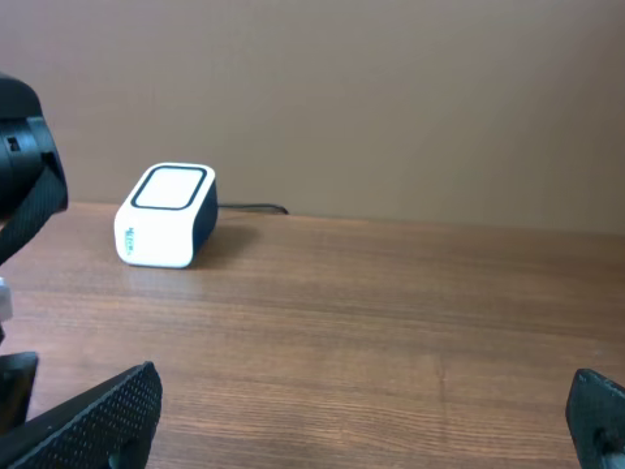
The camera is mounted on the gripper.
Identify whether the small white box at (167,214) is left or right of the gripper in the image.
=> Left
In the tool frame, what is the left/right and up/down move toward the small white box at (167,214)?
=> 8.8 inches left / 4.2 inches down
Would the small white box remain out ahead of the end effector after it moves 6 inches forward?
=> Yep
